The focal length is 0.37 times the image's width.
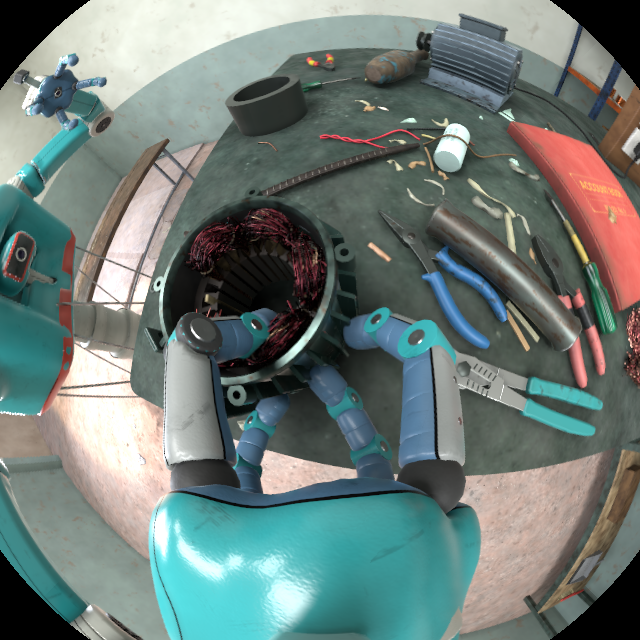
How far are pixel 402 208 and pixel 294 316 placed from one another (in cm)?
16.6

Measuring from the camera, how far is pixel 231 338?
0.242 feet

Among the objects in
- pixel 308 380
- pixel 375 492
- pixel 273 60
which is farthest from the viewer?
pixel 273 60

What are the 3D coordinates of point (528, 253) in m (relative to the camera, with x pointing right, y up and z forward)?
(0.205, 0.065, 0.163)

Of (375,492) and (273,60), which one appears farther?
(273,60)

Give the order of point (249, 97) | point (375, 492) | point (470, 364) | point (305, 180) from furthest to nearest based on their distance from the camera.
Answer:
point (249, 97), point (305, 180), point (470, 364), point (375, 492)

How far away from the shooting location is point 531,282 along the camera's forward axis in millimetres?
128

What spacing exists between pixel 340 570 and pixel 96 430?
95.11 inches

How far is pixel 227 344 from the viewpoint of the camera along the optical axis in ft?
0.236

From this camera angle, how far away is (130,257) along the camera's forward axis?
145.3cm

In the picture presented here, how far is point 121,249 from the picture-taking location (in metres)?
1.517

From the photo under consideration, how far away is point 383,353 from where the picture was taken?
0.172 metres

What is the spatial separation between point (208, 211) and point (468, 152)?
1.073ft

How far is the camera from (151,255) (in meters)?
1.419

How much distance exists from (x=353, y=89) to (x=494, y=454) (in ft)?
1.734

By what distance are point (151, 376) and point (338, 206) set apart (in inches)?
10.28

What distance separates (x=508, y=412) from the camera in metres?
0.140

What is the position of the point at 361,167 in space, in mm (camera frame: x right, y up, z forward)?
(45, 164, 216)

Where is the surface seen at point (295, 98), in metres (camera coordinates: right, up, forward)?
(-0.034, 0.303, 0.223)

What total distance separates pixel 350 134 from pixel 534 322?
0.289 m

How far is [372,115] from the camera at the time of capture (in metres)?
0.239

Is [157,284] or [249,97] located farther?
[249,97]

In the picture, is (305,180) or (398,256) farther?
(305,180)
